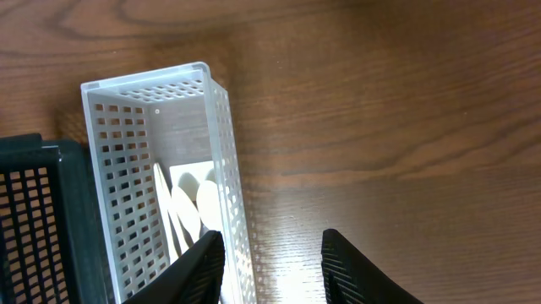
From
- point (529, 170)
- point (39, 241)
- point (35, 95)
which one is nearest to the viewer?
point (529, 170)

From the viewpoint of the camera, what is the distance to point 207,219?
1.047 feet

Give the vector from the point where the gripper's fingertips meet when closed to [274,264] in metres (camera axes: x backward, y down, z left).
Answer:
(-0.232, 0.101, -0.008)

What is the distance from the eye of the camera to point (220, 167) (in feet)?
0.760

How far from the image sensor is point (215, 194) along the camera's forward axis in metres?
0.316

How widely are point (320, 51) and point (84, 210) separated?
0.343 metres

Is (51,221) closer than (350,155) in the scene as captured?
No

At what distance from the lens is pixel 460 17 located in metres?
0.277

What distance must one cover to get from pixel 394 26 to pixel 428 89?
7.6 centimetres

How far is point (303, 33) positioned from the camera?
0.302 m

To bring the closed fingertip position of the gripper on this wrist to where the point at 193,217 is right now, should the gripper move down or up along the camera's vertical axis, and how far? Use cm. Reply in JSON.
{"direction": "down", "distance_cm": 4.3}

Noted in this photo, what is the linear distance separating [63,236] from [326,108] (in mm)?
360

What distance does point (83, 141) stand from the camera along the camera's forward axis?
35.0 cm

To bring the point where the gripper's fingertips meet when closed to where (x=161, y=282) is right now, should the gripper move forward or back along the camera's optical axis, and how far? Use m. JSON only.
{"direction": "back", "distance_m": 0.035}

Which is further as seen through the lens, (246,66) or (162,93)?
(246,66)

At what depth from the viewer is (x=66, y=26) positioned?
343mm

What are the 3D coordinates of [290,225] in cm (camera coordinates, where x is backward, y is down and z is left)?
(-32.0, 8.8, -2.6)

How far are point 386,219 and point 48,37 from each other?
18.55 inches

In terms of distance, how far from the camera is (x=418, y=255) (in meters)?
0.301

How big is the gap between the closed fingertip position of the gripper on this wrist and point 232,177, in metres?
0.198

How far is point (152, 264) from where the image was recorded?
312mm

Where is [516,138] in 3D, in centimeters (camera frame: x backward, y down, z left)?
(-27.8, -1.2, -25.4)

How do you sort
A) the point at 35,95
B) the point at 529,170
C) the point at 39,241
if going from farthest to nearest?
the point at 35,95 → the point at 39,241 → the point at 529,170

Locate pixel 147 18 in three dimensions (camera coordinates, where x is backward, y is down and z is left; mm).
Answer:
(-327, -159, 145)

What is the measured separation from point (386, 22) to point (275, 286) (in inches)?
12.75

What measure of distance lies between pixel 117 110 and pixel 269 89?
16.3cm
